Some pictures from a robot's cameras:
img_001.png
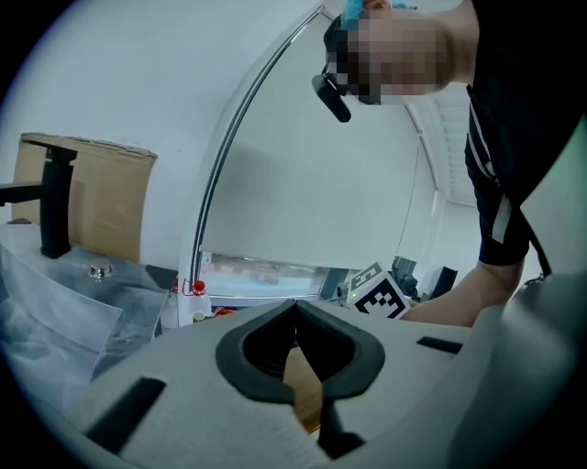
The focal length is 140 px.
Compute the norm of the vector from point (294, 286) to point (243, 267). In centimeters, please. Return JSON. {"value_cm": 42.6}
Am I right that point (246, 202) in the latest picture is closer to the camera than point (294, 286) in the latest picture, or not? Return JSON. {"value": true}
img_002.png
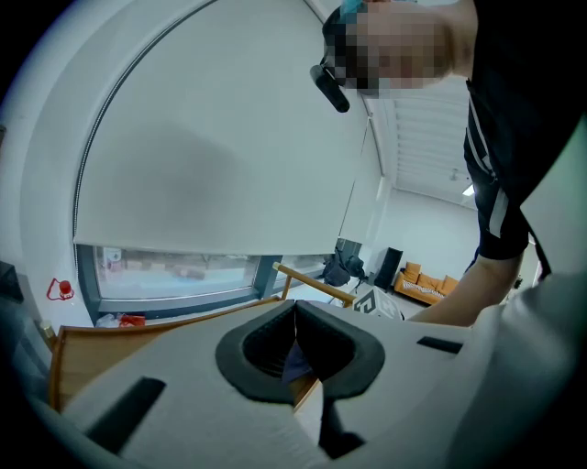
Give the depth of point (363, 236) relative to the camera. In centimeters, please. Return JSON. {"value_cm": 254.5}
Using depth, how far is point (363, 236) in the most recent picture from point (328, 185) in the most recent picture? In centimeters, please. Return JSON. {"value_cm": 193.0}
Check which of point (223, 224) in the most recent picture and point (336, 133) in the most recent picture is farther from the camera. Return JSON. {"value": "point (336, 133) in the most recent picture"}
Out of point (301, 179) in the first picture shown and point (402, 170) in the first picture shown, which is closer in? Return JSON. {"value": "point (301, 179) in the first picture shown"}
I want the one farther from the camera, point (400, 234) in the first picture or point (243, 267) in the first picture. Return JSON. {"value": "point (400, 234) in the first picture"}
